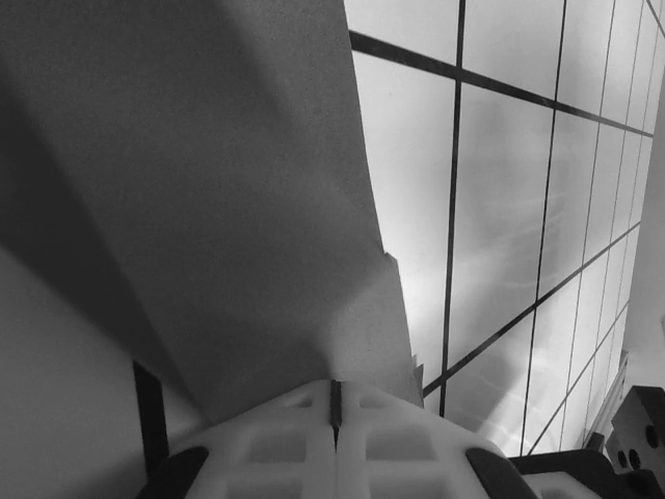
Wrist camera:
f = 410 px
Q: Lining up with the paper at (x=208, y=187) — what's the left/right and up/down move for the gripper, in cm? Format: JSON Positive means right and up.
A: {"right_cm": -2.0, "up_cm": 5.3}
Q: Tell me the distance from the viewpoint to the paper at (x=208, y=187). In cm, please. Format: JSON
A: {"answer_cm": 6.2}
